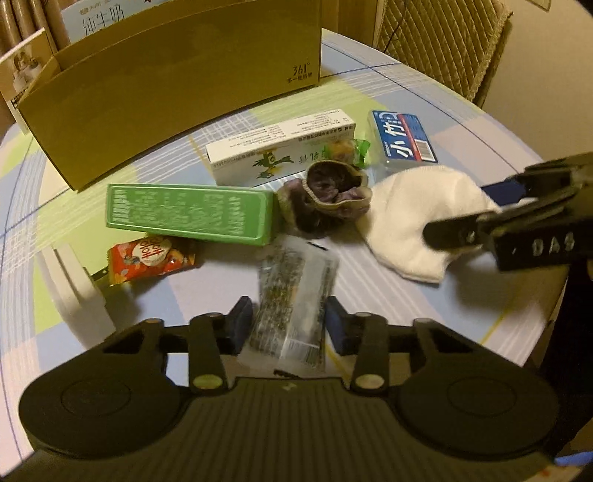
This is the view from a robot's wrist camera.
Q: When the white box located at <264, 154> is moved to the red candy wrapper, does it go right or left in the photo?
A: left
Q: Which direction on screen, down or up, brings the big cardboard box located at <180, 64> to the red candy wrapper?
A: down
Q: With an aperture of 1.3 centimeters, is the gripper wide enough for the green box located at <211, 213>?
A: no
Q: vertically in the picture, does the big cardboard box located at <180, 64> go down or up to reach the green box located at <211, 213>?
A: down
Q: Against the white box located at <264, 154>, is the big cardboard box located at <180, 64> down or up in the picture?
A: up
Q: Would a robot that picked up the green box located at <211, 213> and carried it to the big cardboard box located at <180, 64> need to move it farther from the camera or closer to the camera?
A: farther
Q: Right or left: which way would the big cardboard box located at <180, 64> need to move to be horizontally centred in the frame?
A: right
